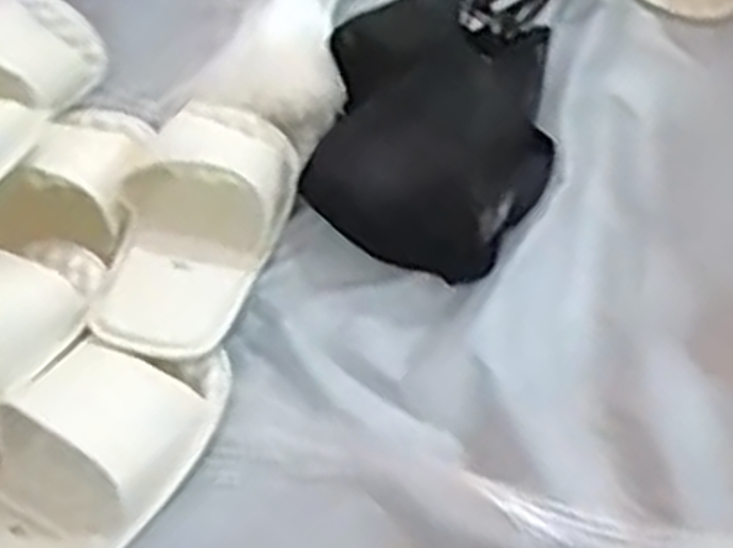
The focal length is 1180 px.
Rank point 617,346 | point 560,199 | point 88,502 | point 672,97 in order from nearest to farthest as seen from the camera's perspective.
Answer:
point 88,502, point 617,346, point 560,199, point 672,97

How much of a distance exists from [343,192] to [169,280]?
0.417 ft

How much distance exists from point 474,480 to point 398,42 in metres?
0.339

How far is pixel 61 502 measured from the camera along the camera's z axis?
0.622 metres

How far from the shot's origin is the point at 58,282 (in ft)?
2.240

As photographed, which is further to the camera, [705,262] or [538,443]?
[705,262]

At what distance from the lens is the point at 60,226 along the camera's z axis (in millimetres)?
807

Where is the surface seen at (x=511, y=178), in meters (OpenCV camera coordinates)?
(0.095, -0.063, 0.770)

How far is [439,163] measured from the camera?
721 mm

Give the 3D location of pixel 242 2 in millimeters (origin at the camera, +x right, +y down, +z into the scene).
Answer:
(-103, -227, 979)

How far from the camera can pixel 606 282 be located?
28.85 inches

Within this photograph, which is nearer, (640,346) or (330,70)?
(640,346)

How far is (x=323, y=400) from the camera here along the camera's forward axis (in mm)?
666

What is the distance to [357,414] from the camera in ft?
2.178

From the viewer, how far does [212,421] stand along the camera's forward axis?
65.4 centimetres

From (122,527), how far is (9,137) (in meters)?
0.249

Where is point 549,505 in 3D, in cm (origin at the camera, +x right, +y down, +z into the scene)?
(9.6, 12.1, 62.5)

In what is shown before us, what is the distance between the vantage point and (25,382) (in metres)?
0.643

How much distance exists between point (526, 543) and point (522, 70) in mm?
355

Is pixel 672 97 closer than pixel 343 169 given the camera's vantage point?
No

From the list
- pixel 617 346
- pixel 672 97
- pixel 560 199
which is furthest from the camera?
pixel 672 97

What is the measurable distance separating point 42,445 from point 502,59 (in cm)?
40.4

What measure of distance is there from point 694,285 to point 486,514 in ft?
0.708
